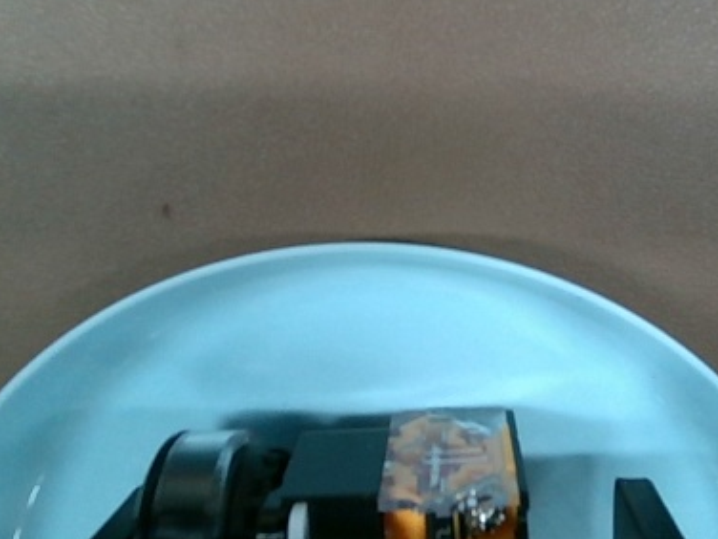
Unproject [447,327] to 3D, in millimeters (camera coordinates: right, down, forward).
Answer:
(18, 11, 147)

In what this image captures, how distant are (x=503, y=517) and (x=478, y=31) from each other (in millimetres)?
87

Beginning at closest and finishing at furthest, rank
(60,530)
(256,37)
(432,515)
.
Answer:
(432,515) → (256,37) → (60,530)

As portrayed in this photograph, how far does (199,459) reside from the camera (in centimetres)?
13.1

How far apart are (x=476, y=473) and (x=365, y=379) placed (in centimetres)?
3.2

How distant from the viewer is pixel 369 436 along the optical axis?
0.143 m

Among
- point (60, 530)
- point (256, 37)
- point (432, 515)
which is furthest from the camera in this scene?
point (60, 530)

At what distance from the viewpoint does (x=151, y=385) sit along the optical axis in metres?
0.157

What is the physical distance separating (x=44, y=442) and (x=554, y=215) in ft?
0.367

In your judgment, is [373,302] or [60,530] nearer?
[373,302]

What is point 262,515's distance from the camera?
0.409ft

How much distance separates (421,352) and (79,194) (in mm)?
76

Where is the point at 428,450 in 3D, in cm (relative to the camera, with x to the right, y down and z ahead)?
(1.3, 3.3, 13.8)

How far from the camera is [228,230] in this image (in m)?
0.154

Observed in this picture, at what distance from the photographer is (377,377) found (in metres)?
0.153

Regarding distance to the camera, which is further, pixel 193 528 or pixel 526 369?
pixel 526 369

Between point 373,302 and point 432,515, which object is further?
point 373,302

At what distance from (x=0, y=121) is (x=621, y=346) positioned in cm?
13.0

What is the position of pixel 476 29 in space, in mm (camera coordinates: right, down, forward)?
(22, -46, 138)

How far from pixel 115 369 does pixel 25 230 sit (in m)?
0.035

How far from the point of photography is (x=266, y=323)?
0.151 metres

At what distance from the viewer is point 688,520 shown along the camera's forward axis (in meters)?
0.153

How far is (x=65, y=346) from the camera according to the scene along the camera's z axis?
143 mm
